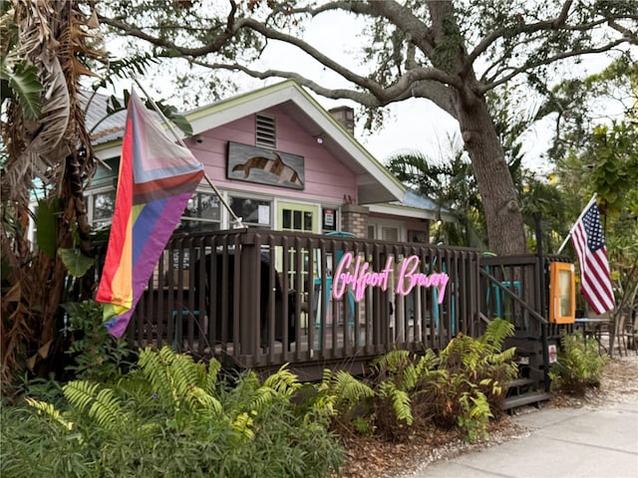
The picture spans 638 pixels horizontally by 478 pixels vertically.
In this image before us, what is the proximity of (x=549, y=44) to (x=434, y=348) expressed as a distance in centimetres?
709

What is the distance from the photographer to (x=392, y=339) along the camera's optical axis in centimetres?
657

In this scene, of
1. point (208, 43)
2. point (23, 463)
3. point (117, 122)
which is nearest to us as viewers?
point (23, 463)

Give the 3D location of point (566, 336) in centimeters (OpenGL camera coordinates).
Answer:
(353, -139, -873)

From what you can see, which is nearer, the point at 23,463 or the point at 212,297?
the point at 23,463

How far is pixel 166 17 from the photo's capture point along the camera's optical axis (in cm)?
1293

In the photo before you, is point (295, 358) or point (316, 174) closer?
point (295, 358)

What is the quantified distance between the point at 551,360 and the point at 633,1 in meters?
6.36

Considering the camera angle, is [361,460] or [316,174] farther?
[316,174]

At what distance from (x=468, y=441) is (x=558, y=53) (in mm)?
8412

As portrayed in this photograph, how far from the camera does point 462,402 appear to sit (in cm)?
598

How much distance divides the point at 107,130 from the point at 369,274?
4305mm

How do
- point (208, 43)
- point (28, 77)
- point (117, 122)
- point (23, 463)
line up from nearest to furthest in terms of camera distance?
1. point (23, 463)
2. point (28, 77)
3. point (117, 122)
4. point (208, 43)

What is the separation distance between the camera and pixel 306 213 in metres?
10.3

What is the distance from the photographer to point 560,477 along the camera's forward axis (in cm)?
496

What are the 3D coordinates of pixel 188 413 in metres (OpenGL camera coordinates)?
(-0.88, -1.19, -4.16)

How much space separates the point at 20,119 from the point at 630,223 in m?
17.4

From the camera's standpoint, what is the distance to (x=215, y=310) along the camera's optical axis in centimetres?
541

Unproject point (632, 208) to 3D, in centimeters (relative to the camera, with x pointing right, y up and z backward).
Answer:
(650, 63, -1271)

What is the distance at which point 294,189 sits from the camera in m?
10.1

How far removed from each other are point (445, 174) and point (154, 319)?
45.5 feet

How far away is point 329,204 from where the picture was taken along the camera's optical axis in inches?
424

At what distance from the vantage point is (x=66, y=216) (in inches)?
239
